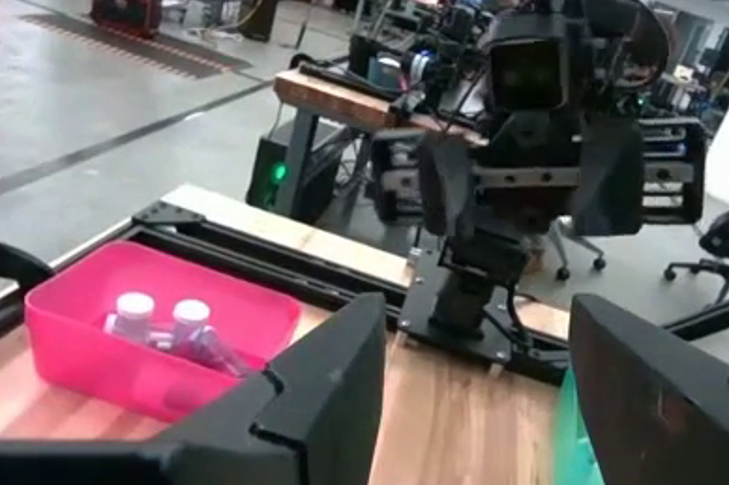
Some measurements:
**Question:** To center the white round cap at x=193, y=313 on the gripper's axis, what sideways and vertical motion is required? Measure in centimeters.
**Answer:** It's 20.6 cm left and 18.6 cm down.

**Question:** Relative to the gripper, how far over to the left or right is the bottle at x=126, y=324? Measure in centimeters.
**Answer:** My estimate is 25.3 cm left.

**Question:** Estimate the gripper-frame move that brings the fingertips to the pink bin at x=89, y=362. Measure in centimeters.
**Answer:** It's 26.7 cm left, 19.9 cm down and 28.7 cm forward.

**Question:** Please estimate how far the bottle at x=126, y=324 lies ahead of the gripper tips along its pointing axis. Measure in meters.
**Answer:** About 0.320 m along the axis.

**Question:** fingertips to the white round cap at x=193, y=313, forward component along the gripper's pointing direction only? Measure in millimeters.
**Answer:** Around 339 mm to go.

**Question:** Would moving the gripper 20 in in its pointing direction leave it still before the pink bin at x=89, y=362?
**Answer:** no

